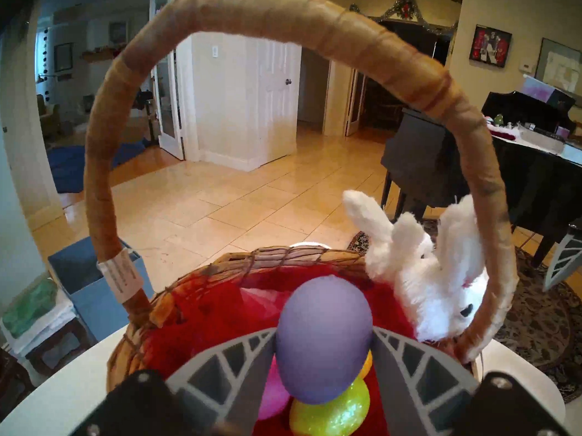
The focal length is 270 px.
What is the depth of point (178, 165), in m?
2.891
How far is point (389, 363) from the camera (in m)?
0.096
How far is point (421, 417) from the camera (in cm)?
6.4
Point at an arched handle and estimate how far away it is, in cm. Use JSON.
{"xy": [276, 7], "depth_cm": 6.3}
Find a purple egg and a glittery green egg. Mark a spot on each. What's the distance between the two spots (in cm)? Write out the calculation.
Purple egg: pixel (324, 344), depth ≈ 10.8 cm
Glittery green egg: pixel (330, 417), depth ≈ 12.3 cm
Offset across the image ≈ 4.1 cm
Depth offset = 12.3 - 10.8 = 1.5 cm
Distance = √(offset across the image² + depth offset²) = √(4.1² + 1.5²) = 4.4 cm
